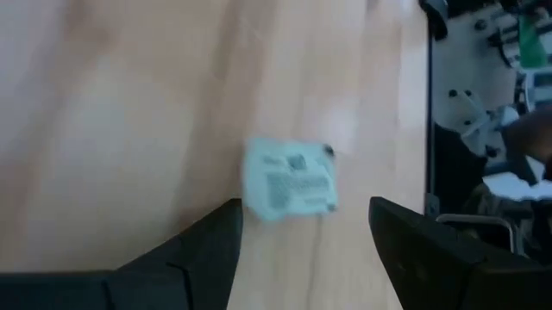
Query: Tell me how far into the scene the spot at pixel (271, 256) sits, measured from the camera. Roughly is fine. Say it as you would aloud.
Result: Eleven centimetres
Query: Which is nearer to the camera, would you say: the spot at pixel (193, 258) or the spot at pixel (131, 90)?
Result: The spot at pixel (193, 258)
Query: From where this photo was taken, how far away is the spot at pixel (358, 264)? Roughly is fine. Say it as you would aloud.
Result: Fourteen centimetres
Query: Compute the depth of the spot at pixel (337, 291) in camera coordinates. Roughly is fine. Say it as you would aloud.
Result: Thirteen centimetres
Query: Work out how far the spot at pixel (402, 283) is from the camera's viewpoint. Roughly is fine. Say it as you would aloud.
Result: Eight centimetres
